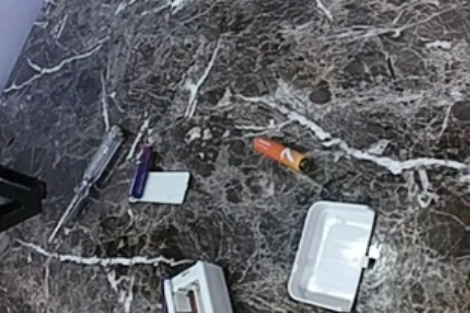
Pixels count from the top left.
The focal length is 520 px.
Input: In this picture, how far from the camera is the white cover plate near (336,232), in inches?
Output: 10.5 in
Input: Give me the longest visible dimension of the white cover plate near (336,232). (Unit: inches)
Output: 2.2 in
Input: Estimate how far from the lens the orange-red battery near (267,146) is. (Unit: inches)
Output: 12.5 in
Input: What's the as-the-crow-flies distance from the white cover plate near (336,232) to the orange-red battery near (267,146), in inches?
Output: 3.0 in
